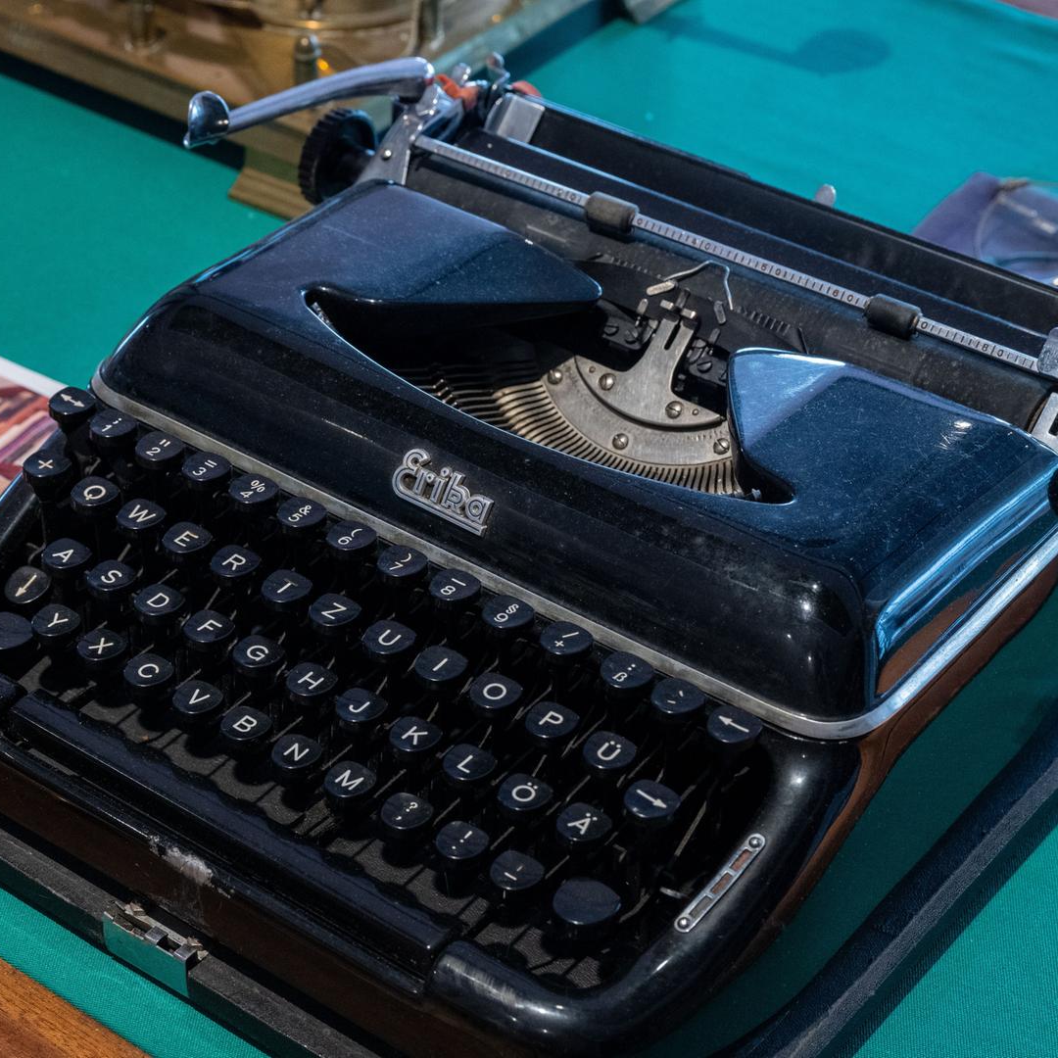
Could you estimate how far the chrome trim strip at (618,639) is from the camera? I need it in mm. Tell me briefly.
It's 844 millimeters away.
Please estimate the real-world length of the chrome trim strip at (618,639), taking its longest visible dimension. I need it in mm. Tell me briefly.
I'd put the chrome trim strip at (618,639) at 259 millimeters.
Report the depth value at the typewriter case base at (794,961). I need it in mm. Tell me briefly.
About 837 millimeters.
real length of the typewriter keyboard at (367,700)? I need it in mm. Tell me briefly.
It's 228 millimeters long.
